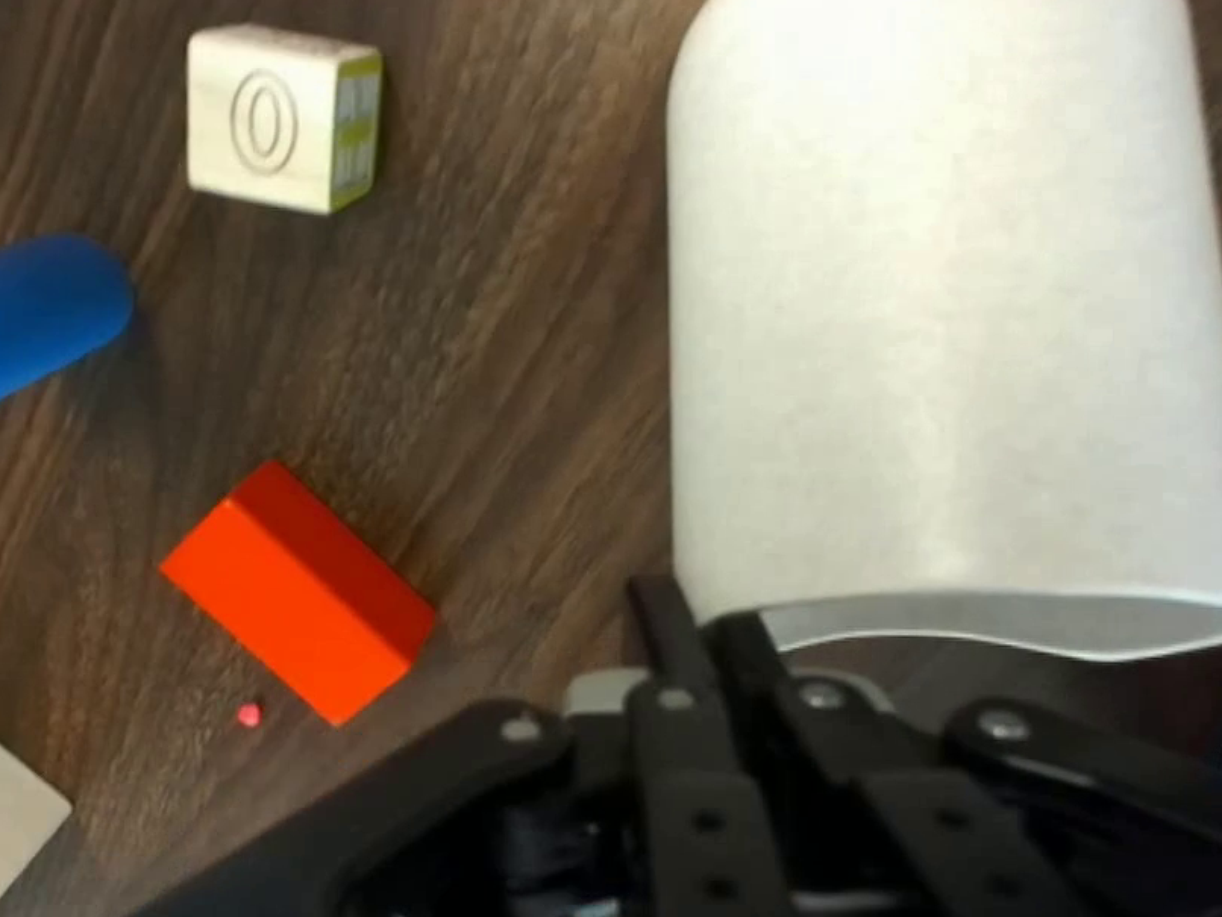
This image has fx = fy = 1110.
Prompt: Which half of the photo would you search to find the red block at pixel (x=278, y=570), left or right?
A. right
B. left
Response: B.

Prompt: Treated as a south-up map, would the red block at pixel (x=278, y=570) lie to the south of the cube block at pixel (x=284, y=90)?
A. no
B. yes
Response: A.

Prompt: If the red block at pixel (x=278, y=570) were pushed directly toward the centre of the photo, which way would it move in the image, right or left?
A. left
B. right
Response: B.

